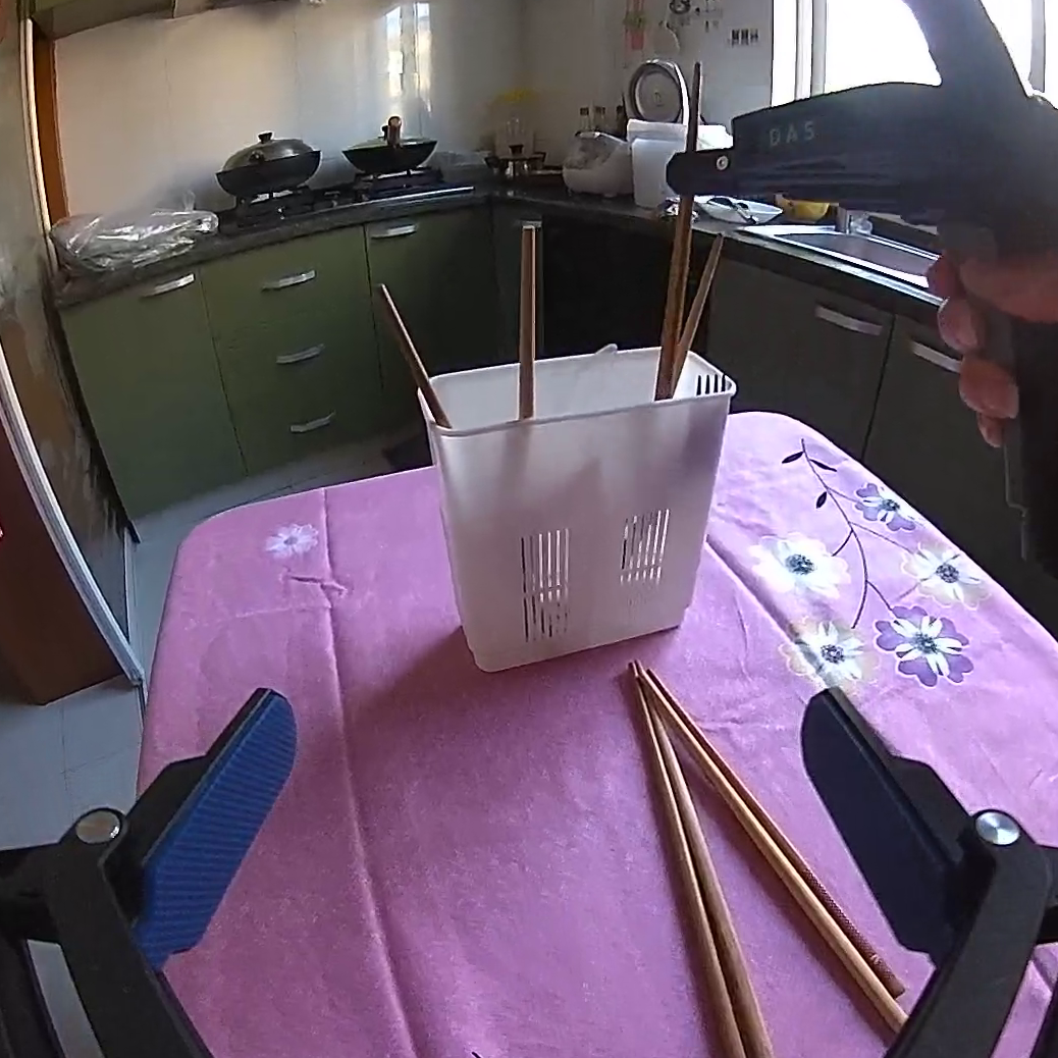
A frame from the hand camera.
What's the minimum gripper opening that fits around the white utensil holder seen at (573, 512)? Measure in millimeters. 136 millimeters or so.
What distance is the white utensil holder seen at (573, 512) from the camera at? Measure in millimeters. Estimated at 294 millimeters.
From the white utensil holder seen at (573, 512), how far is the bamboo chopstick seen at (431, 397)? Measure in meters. About 0.085 meters apart.
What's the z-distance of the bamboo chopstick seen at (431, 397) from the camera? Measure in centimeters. About 26.3 centimeters.
